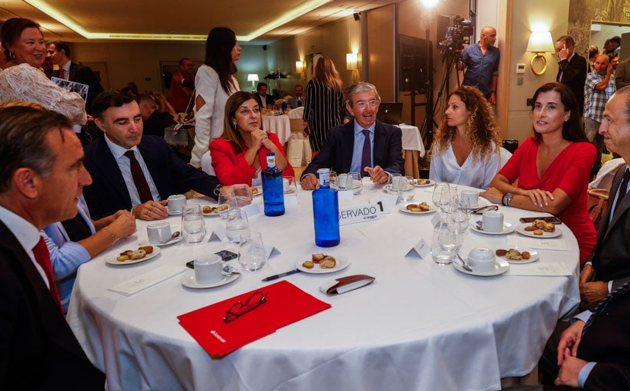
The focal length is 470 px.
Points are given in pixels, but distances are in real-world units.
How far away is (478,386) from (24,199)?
48.9 inches

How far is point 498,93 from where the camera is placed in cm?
767

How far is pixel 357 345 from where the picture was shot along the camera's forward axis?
1.10 m

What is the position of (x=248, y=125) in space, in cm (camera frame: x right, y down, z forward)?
(-43, -47, 336)

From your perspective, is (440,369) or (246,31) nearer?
(440,369)

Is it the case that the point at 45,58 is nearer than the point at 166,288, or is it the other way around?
the point at 166,288

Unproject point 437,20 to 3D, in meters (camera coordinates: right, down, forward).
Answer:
(2.23, -3.09, 8.55)

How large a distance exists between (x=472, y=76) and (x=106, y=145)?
6268 millimetres

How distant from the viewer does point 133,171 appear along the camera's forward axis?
2827 mm

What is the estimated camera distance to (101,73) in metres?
20.6

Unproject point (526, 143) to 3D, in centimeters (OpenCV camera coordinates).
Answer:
(130, -32, 281)

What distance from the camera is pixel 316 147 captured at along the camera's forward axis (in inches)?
255

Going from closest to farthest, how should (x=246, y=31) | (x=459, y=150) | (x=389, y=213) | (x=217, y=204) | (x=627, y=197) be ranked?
(x=627, y=197), (x=389, y=213), (x=217, y=204), (x=459, y=150), (x=246, y=31)

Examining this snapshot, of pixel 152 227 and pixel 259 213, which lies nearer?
pixel 152 227

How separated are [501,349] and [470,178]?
2.18 meters

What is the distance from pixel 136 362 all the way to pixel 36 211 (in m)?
0.47

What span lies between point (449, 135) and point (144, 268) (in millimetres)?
2376

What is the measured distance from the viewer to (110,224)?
209 cm

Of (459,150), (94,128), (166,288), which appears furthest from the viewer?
(94,128)

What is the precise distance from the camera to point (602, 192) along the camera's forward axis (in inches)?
131

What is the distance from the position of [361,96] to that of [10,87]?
6.82 feet

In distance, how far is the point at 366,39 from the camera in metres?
12.6

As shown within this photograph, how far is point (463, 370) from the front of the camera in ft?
3.82
